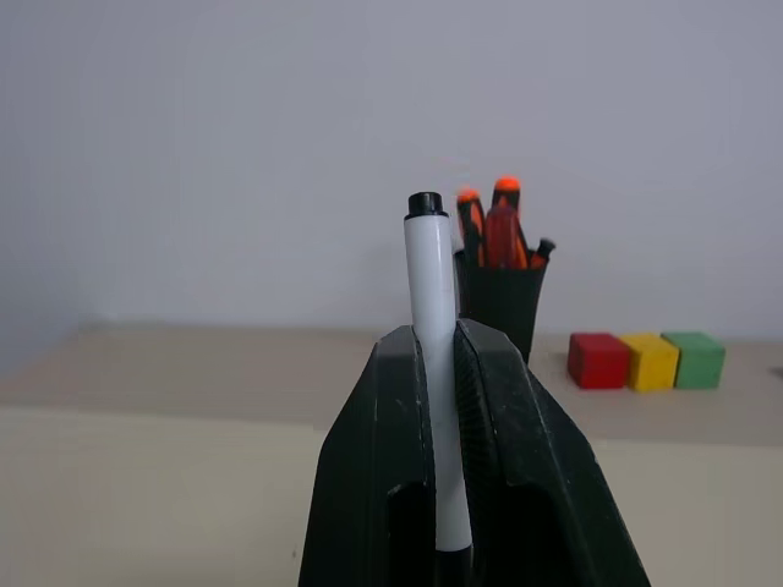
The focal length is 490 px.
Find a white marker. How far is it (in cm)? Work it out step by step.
Location: (428, 225)
Opposite edges: (424, 192), (450, 550)
Size in pixels = √((450 − 424)² + (550 − 192)²) = 359 px
True size ≈ 7.0 cm
Depth = focal length × true size ÷ size in pixels = 490 × 7.0 ÷ 359 = 9.6 cm
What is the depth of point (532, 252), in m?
0.427
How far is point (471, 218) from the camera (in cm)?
43.7
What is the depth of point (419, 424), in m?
0.066
